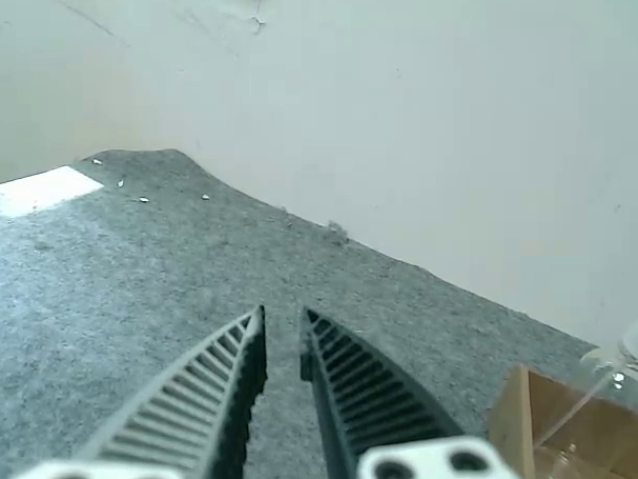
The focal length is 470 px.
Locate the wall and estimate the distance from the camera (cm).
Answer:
[455, 113], 47.3 cm

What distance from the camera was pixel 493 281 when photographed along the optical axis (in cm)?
53.0

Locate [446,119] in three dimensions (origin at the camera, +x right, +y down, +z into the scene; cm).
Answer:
(12.7, -12.0, 48.0)

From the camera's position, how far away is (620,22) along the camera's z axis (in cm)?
39.0

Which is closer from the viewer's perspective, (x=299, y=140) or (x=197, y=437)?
(x=197, y=437)

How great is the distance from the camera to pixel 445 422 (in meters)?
0.09

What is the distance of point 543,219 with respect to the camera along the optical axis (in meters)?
0.48

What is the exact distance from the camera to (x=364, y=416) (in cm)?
9.1

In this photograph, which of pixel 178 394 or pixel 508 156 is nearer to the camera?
pixel 178 394

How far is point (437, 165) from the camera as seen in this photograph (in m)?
0.50

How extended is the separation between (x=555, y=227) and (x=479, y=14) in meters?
0.22

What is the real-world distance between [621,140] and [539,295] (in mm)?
176

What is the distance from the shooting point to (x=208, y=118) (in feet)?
2.01

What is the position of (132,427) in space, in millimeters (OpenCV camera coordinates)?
(-33, 34, 85)

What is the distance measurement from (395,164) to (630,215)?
0.742ft

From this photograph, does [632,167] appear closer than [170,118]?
Yes

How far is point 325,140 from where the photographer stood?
548 mm

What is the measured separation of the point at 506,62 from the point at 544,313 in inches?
10.43
